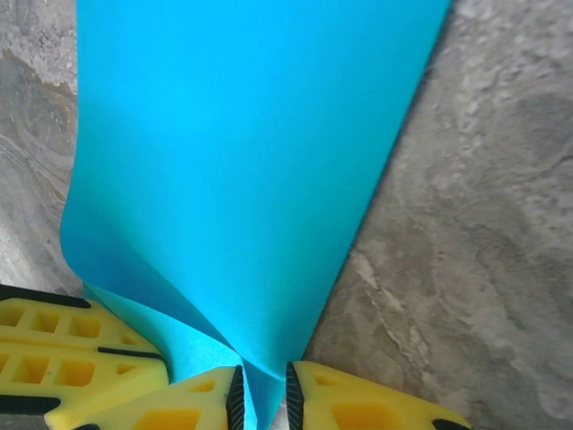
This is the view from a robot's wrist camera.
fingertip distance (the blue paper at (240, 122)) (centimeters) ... 6.1
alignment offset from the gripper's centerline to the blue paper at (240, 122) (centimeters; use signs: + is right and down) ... (-0.5, -5.9)
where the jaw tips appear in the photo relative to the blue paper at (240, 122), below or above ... below
